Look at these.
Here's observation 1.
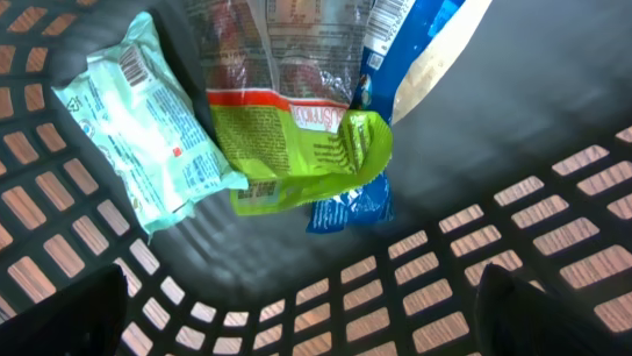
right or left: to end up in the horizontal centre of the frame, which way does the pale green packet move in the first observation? Right.
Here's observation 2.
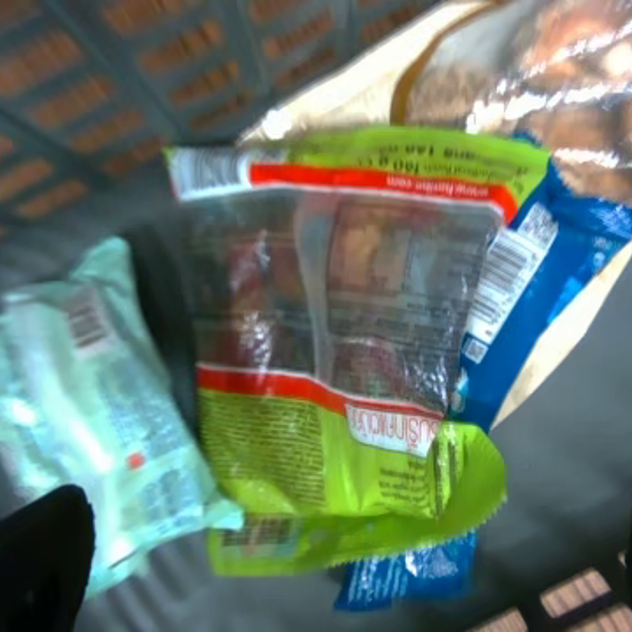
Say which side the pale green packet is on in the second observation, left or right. Left.
